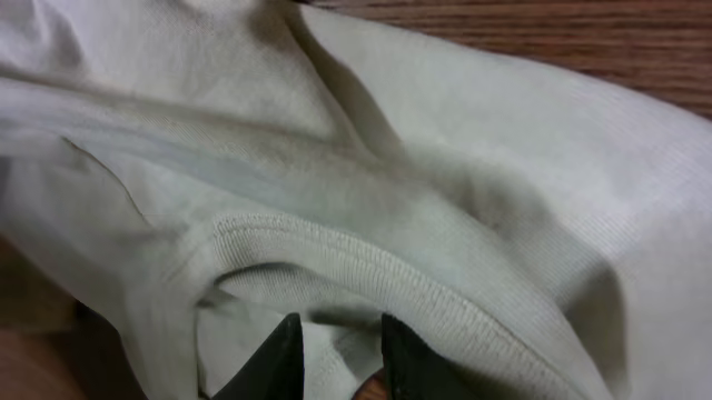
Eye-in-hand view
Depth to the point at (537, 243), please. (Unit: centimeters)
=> 9.0 centimeters
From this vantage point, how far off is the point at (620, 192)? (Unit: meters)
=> 0.083 meters
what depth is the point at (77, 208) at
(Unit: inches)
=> 5.7 inches
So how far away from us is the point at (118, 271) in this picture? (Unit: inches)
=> 5.8 inches
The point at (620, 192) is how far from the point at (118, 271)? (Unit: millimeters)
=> 173 millimeters
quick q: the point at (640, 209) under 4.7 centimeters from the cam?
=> no
